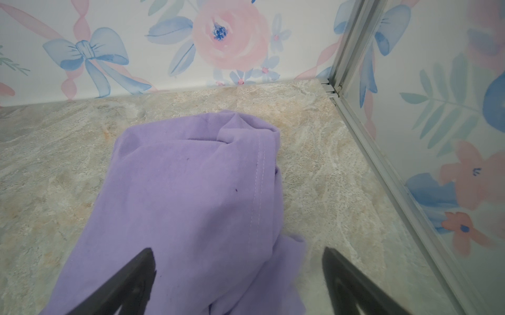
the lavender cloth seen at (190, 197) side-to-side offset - 4.2 cm to the left
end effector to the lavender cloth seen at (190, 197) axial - 6.6 cm
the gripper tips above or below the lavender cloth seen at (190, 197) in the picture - below
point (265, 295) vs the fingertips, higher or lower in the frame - lower
